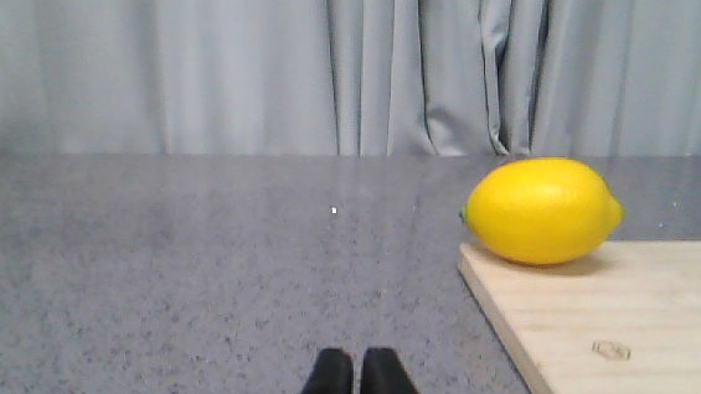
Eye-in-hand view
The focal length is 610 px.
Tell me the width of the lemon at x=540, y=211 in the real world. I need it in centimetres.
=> Looks like 7.1 centimetres.
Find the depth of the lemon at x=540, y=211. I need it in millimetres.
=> Roughly 346 millimetres from the viewpoint.
